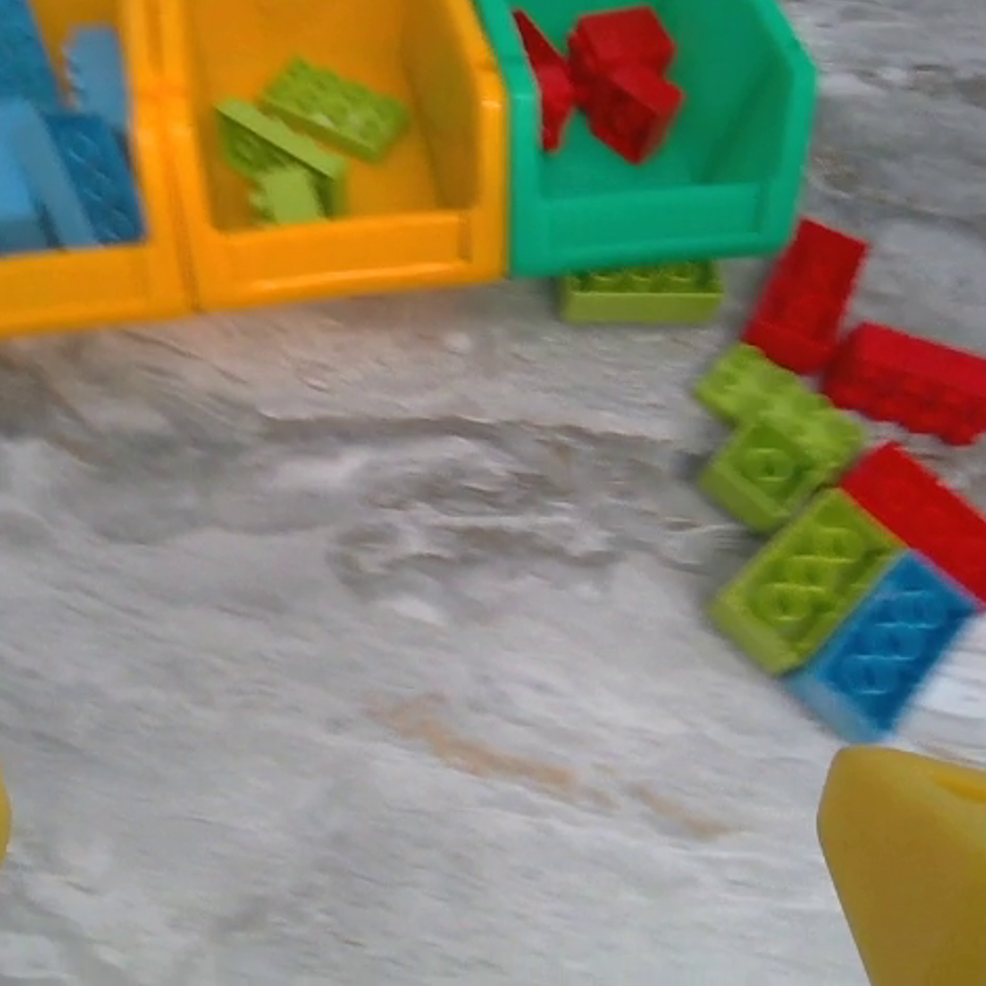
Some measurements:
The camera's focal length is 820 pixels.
Ranking the blue brick located at (865, 673) and the blue lego located at (93, 59) by depth, the farther comes out as the blue lego.
The blue brick located at (865, 673) has a width of 3.1 cm.
